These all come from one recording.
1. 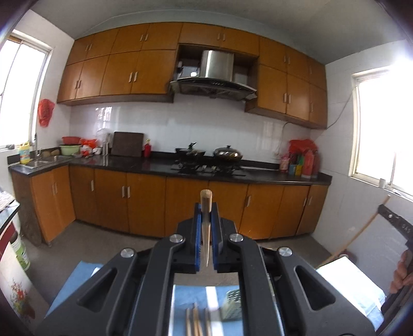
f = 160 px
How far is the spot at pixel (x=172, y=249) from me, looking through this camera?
0.2 ft.

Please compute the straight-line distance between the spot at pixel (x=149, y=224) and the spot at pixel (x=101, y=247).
1.9 ft.

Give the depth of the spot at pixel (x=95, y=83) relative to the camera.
4.2 ft.

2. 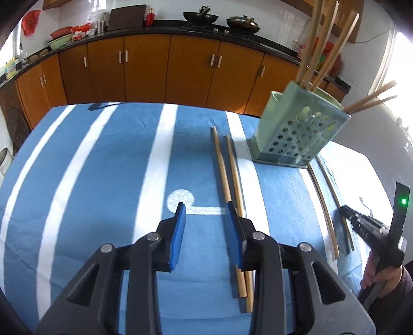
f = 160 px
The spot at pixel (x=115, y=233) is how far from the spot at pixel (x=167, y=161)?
0.4 ft.

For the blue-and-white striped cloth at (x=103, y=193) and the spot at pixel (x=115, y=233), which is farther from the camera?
The blue-and-white striped cloth at (x=103, y=193).

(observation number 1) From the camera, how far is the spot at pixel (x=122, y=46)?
4.0 ft.

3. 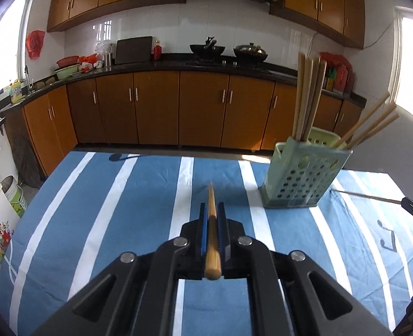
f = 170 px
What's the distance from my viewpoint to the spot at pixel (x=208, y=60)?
4.3 ft.

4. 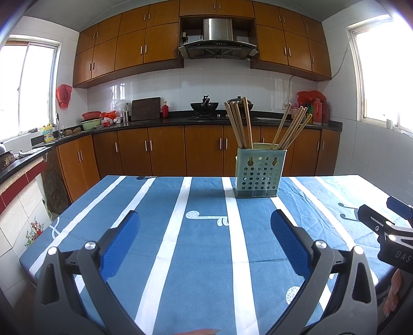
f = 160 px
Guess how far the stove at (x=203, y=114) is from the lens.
5.6 ft.

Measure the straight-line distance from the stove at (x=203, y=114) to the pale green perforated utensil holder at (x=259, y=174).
4.8 ft.

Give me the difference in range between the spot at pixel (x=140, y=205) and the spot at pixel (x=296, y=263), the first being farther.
1.1 ft.

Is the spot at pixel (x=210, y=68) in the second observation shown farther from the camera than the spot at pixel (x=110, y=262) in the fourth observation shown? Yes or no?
Yes.

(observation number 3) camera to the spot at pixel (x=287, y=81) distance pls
3.8 ft.

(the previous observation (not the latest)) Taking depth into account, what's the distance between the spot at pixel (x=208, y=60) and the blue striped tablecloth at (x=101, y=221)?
4.9 ft.

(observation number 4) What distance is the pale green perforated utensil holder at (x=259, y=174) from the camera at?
1.3 ft.

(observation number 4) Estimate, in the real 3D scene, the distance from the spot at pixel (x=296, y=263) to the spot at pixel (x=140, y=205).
1.3 ft.

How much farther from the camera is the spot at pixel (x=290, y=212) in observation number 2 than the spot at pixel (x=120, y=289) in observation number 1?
0.5 ft.

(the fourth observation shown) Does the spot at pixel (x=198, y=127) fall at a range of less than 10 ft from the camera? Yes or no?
Yes.

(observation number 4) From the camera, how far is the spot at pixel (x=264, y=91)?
6.1 ft.

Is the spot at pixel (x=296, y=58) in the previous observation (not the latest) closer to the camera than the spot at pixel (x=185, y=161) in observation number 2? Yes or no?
No.

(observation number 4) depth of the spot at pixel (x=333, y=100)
4.9 ft.

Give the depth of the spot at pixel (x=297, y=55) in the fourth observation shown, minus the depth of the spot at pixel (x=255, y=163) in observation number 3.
3.1 ft.

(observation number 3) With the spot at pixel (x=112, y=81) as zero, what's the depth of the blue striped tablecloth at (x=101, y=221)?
-3.0 ft.

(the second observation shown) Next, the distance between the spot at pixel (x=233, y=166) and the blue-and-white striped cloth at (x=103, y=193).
0.6 ft.

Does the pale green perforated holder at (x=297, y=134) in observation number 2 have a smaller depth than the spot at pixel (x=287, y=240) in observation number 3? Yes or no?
Yes.

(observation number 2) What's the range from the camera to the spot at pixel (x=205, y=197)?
0.6 ft.

